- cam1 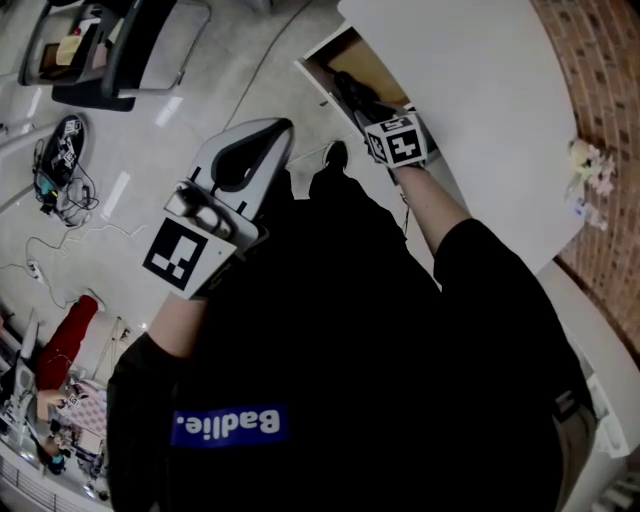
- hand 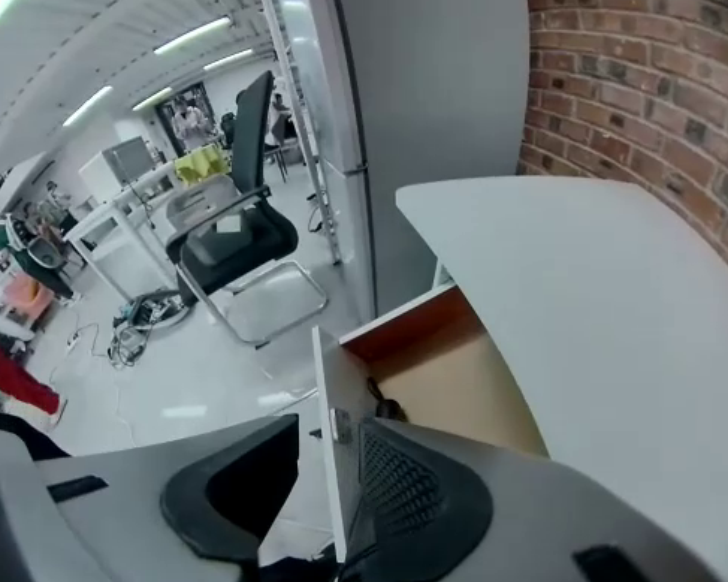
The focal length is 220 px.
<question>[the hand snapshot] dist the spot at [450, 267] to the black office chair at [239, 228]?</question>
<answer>73.3 cm.</answer>
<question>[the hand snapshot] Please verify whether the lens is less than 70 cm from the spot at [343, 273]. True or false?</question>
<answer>False.</answer>
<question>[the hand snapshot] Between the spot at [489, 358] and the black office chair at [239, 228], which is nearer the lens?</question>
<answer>The spot at [489, 358].</answer>
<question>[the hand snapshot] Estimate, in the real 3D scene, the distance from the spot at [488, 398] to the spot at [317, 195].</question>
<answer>108.0 cm.</answer>
